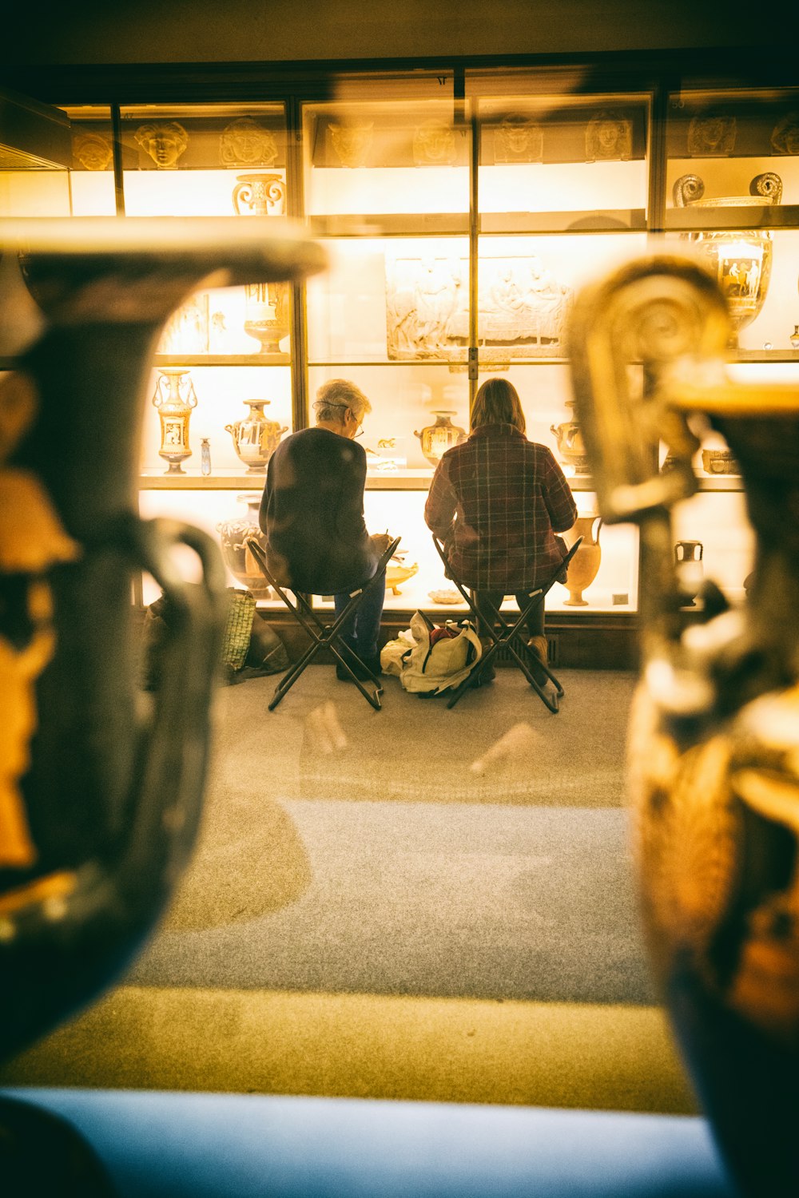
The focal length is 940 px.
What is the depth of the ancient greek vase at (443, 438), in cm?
444.1
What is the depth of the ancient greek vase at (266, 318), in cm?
441.0
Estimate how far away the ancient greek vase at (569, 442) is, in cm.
447.7
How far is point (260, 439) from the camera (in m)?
4.41
